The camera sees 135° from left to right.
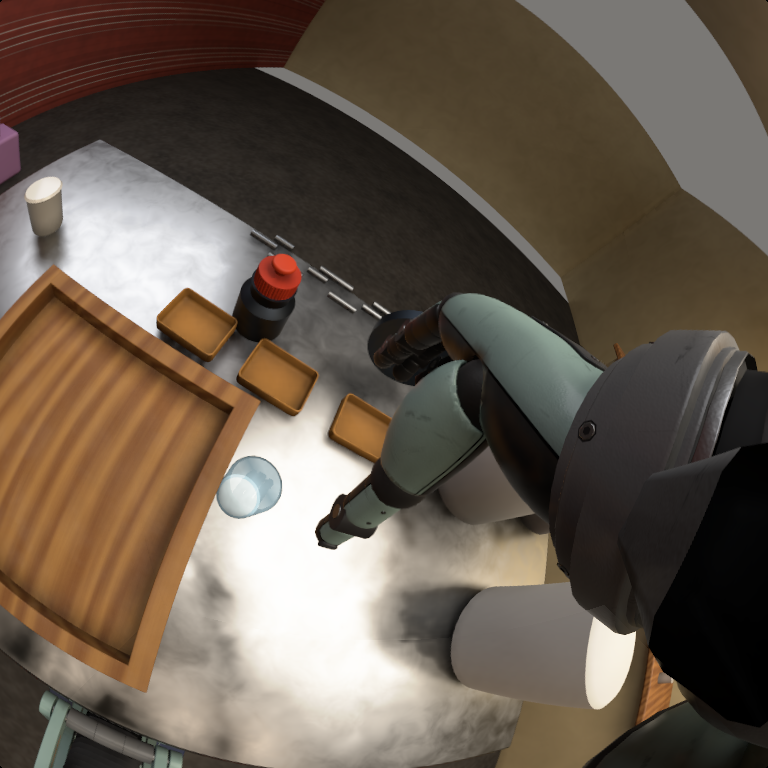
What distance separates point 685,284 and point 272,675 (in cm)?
564.8

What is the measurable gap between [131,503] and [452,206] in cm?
479.0

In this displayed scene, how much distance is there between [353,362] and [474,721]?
83.9 cm

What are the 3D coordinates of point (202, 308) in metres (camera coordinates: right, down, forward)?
(-0.321, -0.133, 0.505)

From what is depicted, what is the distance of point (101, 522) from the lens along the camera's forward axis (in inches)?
10.79

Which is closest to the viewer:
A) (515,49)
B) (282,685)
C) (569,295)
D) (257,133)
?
(282,685)

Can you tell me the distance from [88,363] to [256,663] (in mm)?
490

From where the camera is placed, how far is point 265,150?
232.0 centimetres

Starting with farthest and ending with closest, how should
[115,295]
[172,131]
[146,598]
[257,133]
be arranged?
[257,133] → [172,131] → [115,295] → [146,598]

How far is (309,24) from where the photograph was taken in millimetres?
3197

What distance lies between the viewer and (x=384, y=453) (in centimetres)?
10.8

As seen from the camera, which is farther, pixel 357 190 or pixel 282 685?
pixel 357 190

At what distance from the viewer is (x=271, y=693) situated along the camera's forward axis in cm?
29.8

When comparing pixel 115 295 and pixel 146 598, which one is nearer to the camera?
pixel 146 598

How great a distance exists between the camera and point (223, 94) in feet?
8.05

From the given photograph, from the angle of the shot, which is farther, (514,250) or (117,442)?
(514,250)

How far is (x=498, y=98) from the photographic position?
3818mm

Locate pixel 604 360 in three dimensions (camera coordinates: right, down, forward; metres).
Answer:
(3.290, -0.351, 4.100)

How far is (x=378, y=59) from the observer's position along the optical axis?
3.70 m

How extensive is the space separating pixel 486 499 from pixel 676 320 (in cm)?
473.6

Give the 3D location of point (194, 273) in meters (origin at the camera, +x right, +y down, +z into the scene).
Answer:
(-0.361, -0.210, 0.525)

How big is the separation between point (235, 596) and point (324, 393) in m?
0.37

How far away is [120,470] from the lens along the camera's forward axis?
0.32m
